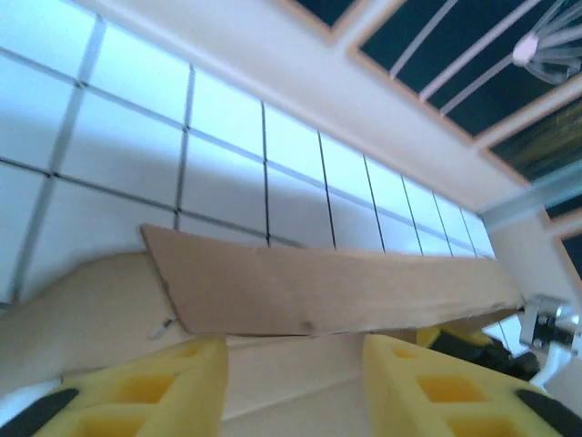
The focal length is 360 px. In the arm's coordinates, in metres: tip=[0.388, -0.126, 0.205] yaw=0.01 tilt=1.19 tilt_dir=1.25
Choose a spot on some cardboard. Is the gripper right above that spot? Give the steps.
Cardboard: pixel (225, 287)
Spot straight below the gripper: (92, 418)
Offset right in the picture ≈ -0.014 m (as if seen from straight overhead; perspective puts the point's pixel right of the landing spot)
Offset up in the picture ≈ 0.020 m
Picture right, in the arm's axes = (cos(yaw), sin(yaw)) = (cos(0.01), sin(0.01)) = (1.000, 0.010)
Picture up, in the arm's axes = (-sin(yaw), cos(yaw)) = (-0.010, 1.000)
Move = offset right * picture right + offset up * picture up = -0.014 * (1.000, 0.010) + 0.020 * (-0.010, 1.000) = (-0.014, 0.020) m
New position = tip + move = (0.388, -0.126) + (-0.014, 0.020) = (0.374, -0.106) m
Length of the move = sqrt((-0.014)^2 + 0.020^2) = 0.024 m
Lined up (within 0.02 m)? 0.024 >= 0.02, so no
